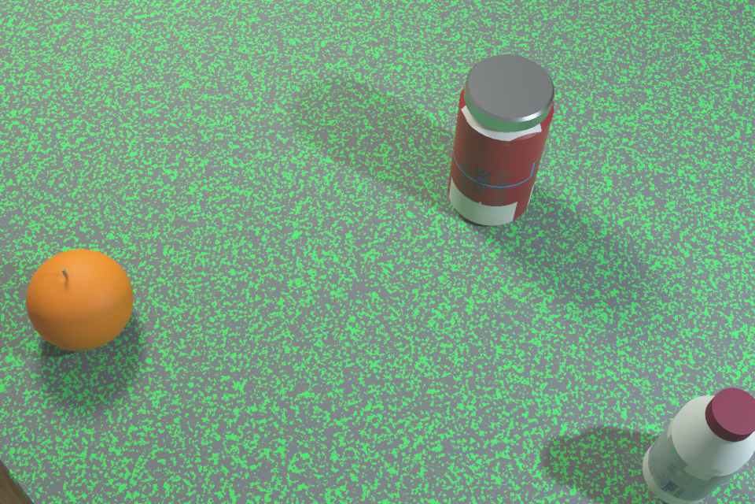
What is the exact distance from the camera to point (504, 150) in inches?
25.92

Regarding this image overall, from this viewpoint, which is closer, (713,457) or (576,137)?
(713,457)

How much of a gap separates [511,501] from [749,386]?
208 mm

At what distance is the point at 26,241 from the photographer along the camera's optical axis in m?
0.741

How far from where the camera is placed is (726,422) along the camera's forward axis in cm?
53.6

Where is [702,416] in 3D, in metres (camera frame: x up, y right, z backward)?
(-0.103, 0.203, -0.556)

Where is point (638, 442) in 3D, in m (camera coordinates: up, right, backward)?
(-0.140, 0.193, -0.656)

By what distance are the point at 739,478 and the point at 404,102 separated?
1.388 ft

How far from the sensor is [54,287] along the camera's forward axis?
2.098 ft

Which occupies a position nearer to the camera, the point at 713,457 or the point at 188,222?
the point at 713,457

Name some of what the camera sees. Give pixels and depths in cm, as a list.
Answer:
- jar [499, 138]: 64.8 cm

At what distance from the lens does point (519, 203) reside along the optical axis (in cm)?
72.9

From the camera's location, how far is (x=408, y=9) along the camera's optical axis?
88.4 centimetres

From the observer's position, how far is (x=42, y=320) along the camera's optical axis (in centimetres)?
64.1

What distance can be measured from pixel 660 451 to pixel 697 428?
2.18 inches

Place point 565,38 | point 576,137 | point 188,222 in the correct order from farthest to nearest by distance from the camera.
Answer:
point 565,38 → point 576,137 → point 188,222

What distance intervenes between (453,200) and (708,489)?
0.300 meters

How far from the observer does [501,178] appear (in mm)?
688
